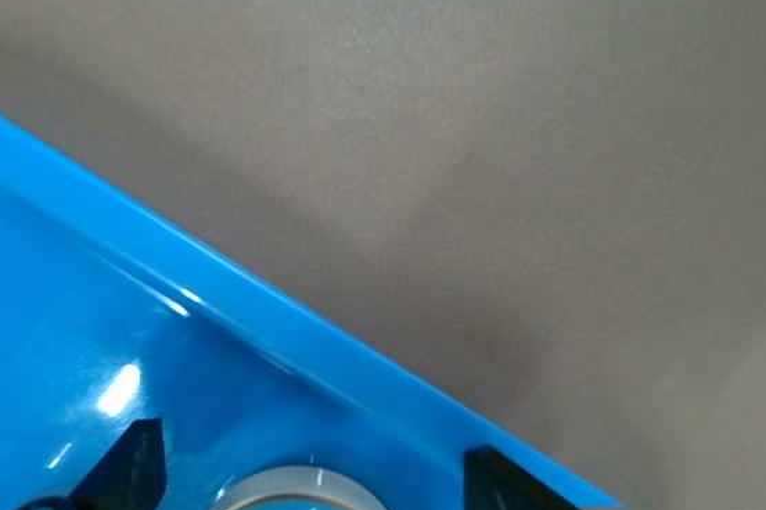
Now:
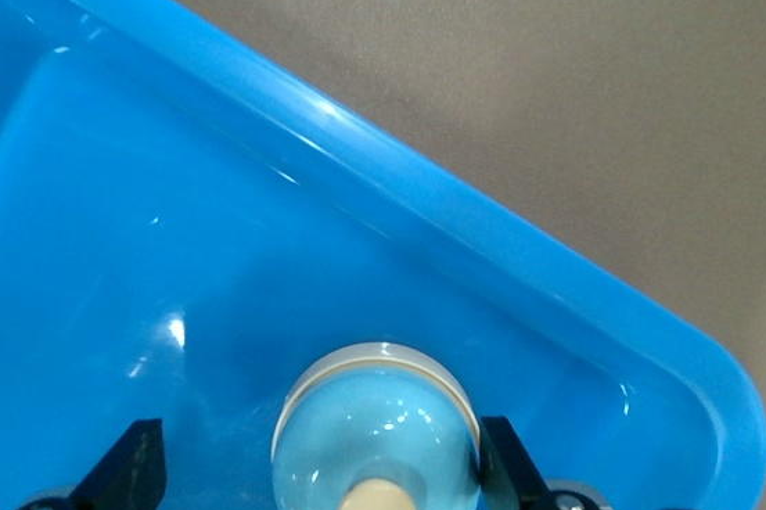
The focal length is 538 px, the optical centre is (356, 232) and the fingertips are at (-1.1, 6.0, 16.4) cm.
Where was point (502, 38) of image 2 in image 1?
[413, 164]
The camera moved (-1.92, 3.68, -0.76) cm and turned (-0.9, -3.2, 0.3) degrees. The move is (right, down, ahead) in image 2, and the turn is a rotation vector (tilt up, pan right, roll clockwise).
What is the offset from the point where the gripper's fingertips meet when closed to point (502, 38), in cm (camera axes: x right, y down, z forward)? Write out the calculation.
Match in image 1: (413, 164)
Lens distortion: small
With the camera's turn undone = (413, 164) rotated by (0.9, 3.2, -0.3) degrees = (443, 154)
Parallax in y = 154 - 38 = 116 px
Pixels from centre = 154 - 232 = -78 px
Depth = (focal length * move down - pixels from centre * move ahead) / parallax = (538 * 3.68 - (-78) * (-0.76)) / 116 = (1979.84 - 59.28) / 116 = 1920.56 / 116 = 16.6 cm
Right of the camera = (x - centre x) * depth / focal length = (502 - 356) * 16.6 / 538 = 4.5 cm
Down from the camera = (y - centre y) * depth / focal length = (38 - 232) * 16.6 / 538 = -6.0 cm
From the fingertips = (right, down, depth) - fingertips = (4.5, -6.0, 16.6) - (-1.1, 6.0, 16.4) = (5.6, -12.0, 0.2) cm
Between the fingers? no
